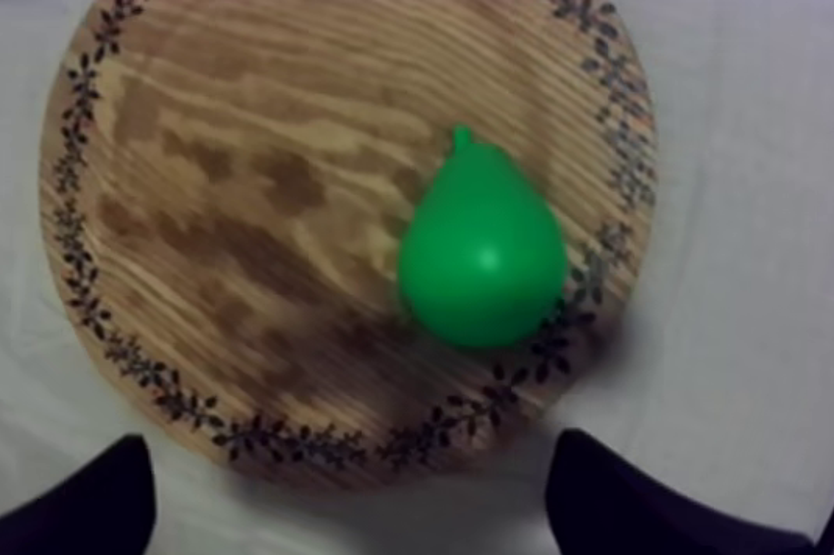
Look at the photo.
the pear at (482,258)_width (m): 0.07
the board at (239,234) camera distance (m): 0.31
